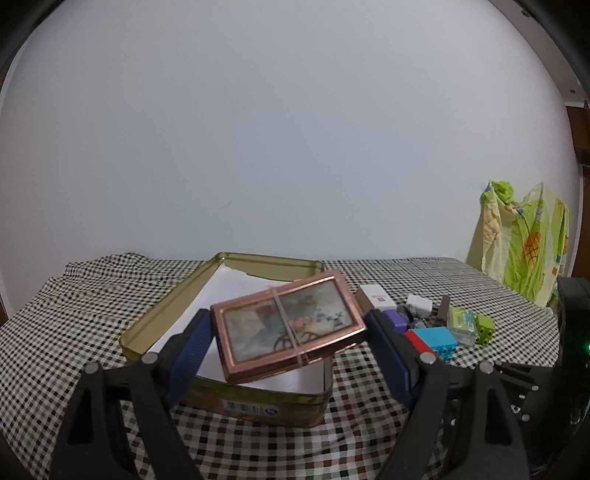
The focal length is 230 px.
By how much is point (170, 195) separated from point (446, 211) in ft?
2.403

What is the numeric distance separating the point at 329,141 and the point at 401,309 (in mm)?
369

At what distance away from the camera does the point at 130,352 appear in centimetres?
13.0

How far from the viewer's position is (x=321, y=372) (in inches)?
7.62

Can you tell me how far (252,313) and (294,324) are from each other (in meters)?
0.022

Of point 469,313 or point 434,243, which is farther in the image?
point 434,243

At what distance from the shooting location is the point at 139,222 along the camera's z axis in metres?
0.444

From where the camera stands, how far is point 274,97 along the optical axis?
1.297 ft

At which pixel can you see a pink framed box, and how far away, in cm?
[288,325], 10.7 cm

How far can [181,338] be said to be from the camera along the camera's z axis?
3.38 inches

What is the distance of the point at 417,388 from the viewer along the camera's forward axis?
0.201 feet

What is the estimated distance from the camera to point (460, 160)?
0.493 metres

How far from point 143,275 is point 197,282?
14.9 centimetres

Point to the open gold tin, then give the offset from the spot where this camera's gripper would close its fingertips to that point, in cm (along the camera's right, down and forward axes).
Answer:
(258, 404), offset (-1.9, 6.7, -0.5)

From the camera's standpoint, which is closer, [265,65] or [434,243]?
[265,65]

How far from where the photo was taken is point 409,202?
0.519m

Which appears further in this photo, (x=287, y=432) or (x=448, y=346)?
(x=448, y=346)

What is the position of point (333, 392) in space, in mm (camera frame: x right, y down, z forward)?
(41, 126, 172)

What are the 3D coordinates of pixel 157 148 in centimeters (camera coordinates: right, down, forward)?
(-28.5, -22.5, 39.8)
